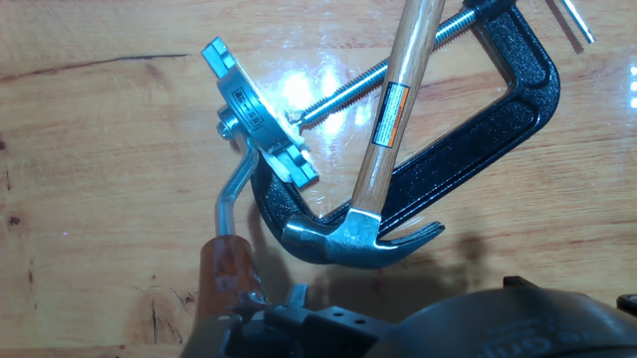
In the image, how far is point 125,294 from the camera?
43.2 centimetres

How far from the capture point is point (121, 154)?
16.85 inches

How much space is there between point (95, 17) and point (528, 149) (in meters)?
0.426

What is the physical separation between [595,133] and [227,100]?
1.114 feet

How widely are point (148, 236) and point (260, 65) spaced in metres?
0.194

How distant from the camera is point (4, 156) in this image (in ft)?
1.406

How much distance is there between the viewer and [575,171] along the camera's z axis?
1.399 ft

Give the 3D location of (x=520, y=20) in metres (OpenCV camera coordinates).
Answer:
(0.174, -0.143, 0.404)

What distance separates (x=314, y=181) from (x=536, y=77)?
224mm

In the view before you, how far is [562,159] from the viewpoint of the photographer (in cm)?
42.6

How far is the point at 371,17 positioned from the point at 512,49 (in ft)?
0.429

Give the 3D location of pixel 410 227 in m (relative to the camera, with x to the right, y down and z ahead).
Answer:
(0.081, 0.044, 0.425)

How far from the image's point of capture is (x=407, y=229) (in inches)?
16.72

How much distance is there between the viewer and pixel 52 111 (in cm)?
42.7

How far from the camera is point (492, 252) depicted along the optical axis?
0.429 meters

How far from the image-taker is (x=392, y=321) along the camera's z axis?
1.416 feet

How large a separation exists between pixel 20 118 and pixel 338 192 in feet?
1.016

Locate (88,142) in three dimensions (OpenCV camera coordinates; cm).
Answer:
(-22.4, -3.6, 42.8)
